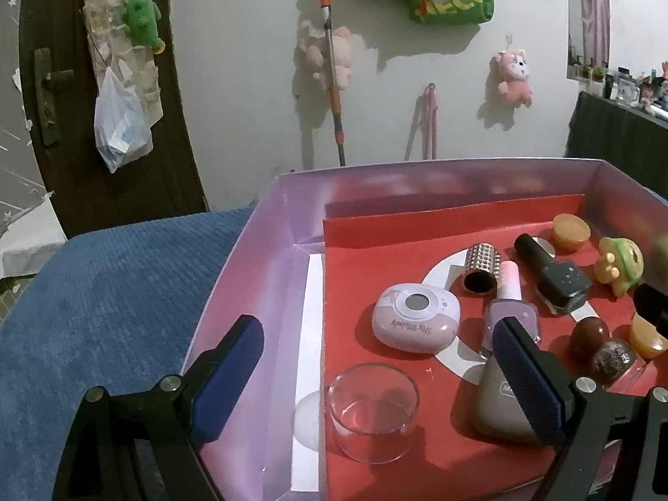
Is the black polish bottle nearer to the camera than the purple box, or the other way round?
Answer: the purple box
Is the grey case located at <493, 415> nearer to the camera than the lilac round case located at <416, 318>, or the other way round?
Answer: the grey case
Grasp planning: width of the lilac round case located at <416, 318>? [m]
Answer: roughly 0.050 meters
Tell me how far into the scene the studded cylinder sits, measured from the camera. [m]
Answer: roughly 0.193 meters
